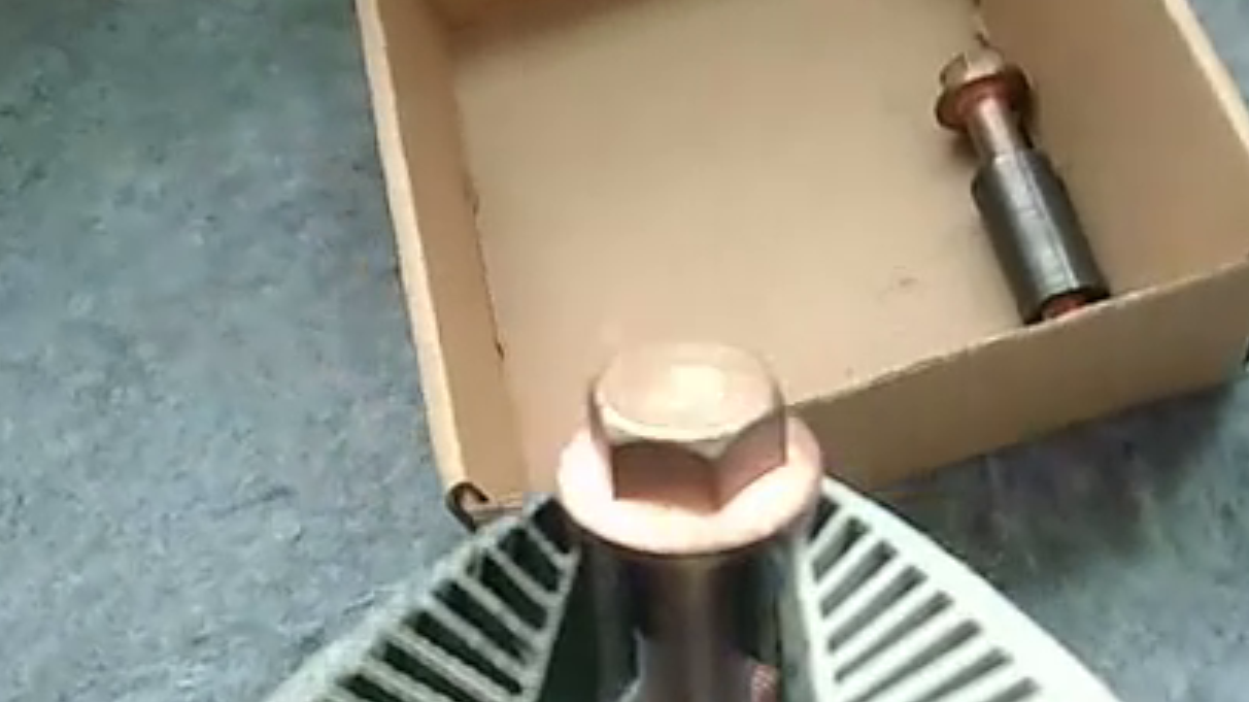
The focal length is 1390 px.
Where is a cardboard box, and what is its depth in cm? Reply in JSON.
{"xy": [663, 17], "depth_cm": 34.3}
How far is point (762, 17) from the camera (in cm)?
33.9
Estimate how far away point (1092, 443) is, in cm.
27.6
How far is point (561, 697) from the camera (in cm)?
10.6
